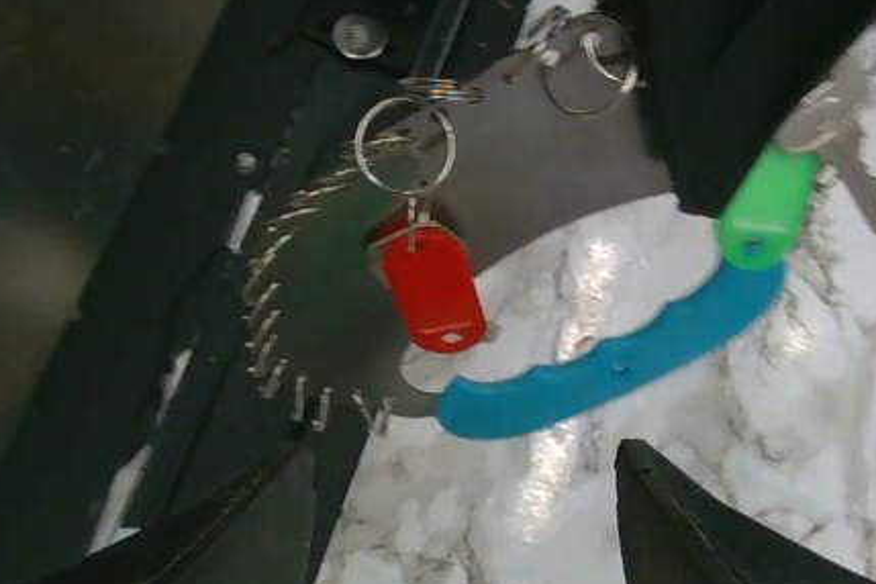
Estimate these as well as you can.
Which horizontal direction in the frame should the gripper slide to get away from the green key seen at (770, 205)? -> left
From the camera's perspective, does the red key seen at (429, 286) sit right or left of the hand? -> left
